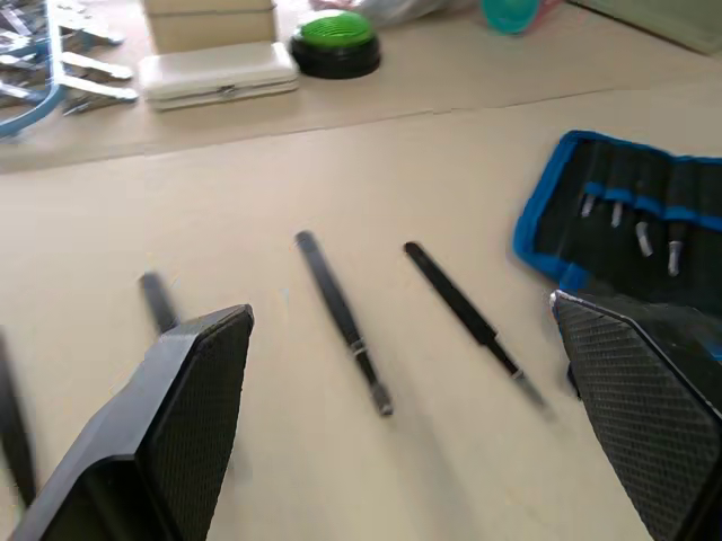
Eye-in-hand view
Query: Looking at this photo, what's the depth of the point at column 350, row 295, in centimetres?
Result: 22.2
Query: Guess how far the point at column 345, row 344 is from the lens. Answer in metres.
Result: 0.202
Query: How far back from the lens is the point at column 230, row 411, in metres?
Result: 0.086
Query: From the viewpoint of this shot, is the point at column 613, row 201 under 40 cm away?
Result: Yes.
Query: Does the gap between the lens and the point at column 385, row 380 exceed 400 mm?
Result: No.
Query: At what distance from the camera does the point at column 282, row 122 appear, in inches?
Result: 13.0
